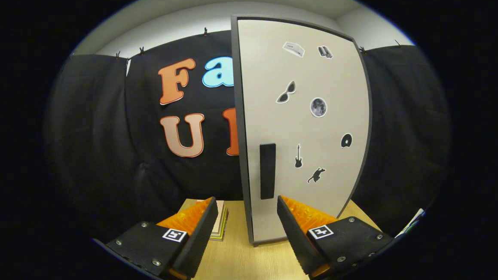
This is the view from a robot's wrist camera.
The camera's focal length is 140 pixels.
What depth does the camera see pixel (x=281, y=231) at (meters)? 0.383 meters
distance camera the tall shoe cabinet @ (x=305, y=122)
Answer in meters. 0.275 meters
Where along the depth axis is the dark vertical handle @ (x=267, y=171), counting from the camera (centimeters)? 27.2 centimeters
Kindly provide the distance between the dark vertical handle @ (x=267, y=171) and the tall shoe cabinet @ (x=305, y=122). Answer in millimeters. 137 millimeters
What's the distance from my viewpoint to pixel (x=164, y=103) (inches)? 28.1 inches
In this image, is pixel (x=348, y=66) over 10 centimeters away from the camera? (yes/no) Yes
